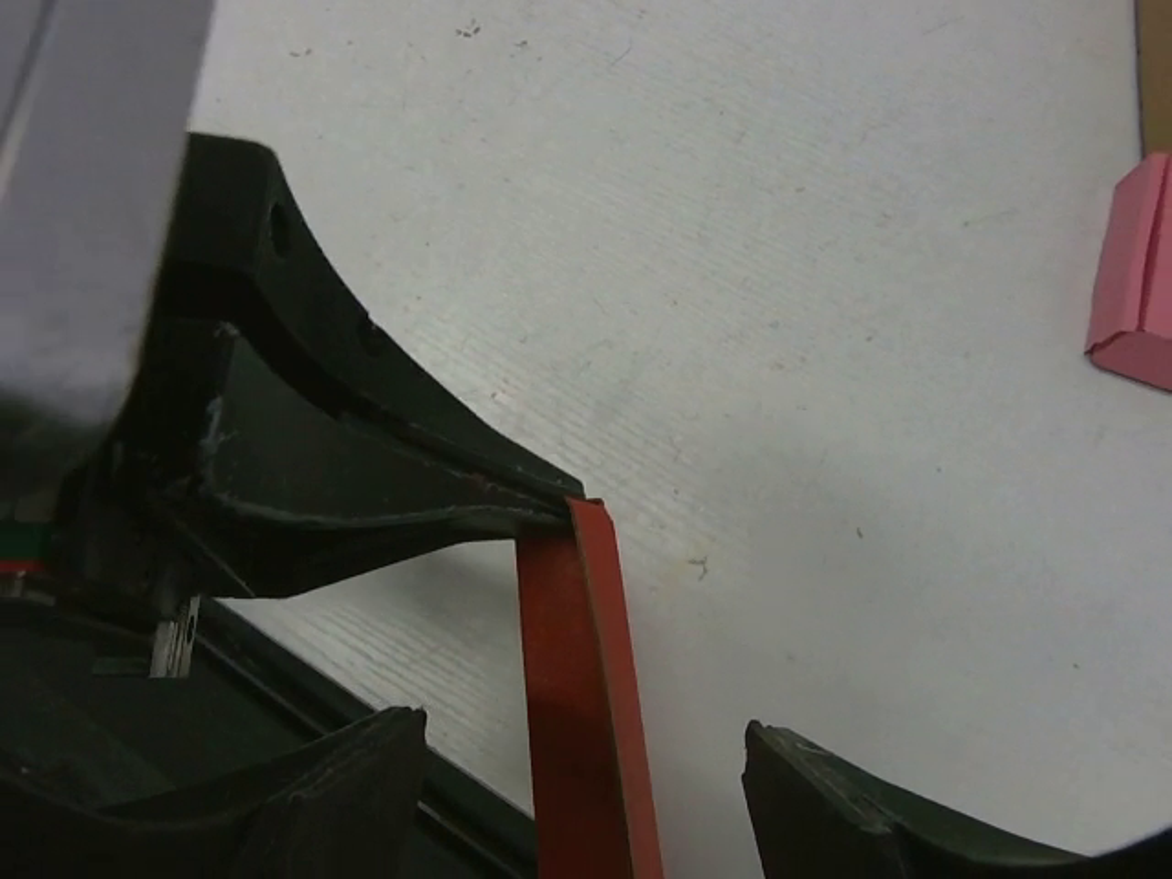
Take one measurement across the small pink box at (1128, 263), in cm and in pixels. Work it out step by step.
True size ~ 7.5 cm
Opposite edges: (1128, 174), (1128, 376)
Size in pixels = 376 - 174 = 202 px
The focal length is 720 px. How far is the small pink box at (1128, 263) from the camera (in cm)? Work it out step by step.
Depth = focal length * true size / size in pixels = 720 * 7.5 / 202 = 26.7 cm
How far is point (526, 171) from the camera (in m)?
0.289
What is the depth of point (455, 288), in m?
0.280
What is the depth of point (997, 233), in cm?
27.9
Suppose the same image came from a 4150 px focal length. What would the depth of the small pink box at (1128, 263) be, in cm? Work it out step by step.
Depth = focal length * true size / size in pixels = 4150 * 7.5 / 202 = 154.1 cm
